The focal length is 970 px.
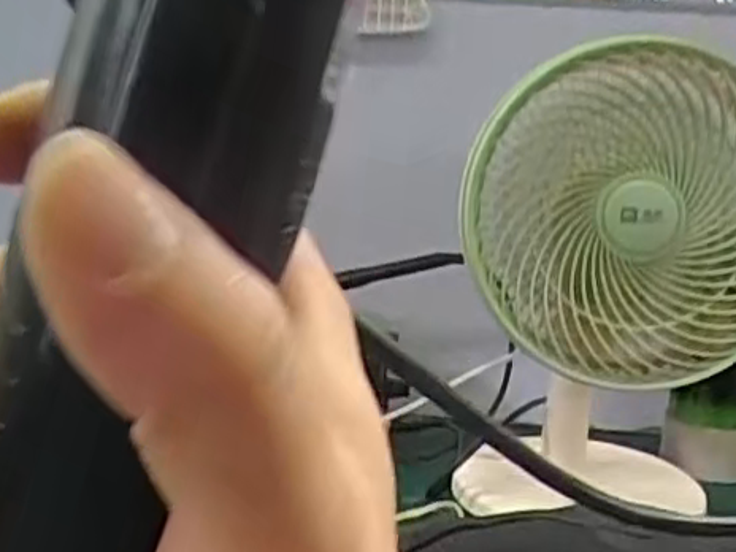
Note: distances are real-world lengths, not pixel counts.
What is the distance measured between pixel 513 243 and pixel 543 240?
0.022 metres

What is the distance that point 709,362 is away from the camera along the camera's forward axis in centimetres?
62.7

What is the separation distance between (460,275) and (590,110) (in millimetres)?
247

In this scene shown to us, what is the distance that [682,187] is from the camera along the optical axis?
602mm

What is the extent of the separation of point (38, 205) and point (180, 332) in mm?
21

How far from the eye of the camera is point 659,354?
0.635 metres

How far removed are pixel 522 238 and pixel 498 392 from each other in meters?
0.168

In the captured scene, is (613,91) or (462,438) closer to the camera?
(613,91)

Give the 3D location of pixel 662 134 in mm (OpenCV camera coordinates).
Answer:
(207, -100, 671)

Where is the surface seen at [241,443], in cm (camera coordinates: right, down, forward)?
(-1.4, 1.9, 11.0)

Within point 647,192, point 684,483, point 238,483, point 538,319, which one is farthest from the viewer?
point 684,483

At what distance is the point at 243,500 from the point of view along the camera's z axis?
112mm

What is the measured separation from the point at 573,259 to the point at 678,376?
10.4 cm

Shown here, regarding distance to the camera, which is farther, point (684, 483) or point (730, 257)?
point (684, 483)

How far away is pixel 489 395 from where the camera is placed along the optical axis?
2.558 feet

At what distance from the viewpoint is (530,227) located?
0.643 metres

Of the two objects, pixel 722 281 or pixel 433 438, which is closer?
pixel 722 281

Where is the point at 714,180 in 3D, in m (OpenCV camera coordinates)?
(0.223, -0.062, 0.613)

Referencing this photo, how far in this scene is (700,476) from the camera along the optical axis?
2.697 ft

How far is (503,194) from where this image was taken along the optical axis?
0.654 metres

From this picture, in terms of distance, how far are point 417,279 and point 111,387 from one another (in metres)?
0.723

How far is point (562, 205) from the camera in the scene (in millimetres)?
633

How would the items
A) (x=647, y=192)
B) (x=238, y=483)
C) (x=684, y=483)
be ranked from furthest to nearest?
(x=684, y=483)
(x=647, y=192)
(x=238, y=483)
